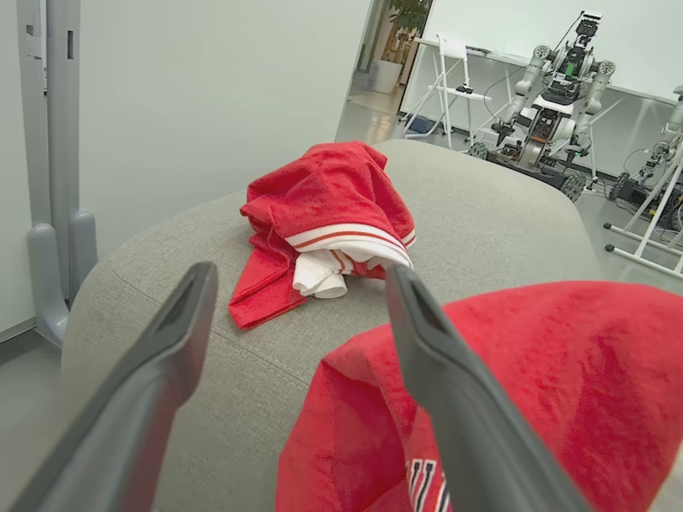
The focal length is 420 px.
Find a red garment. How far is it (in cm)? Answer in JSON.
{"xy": [323, 208], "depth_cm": 36.1}
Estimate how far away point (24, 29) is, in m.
0.488
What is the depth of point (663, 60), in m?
2.843
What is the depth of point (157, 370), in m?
0.071
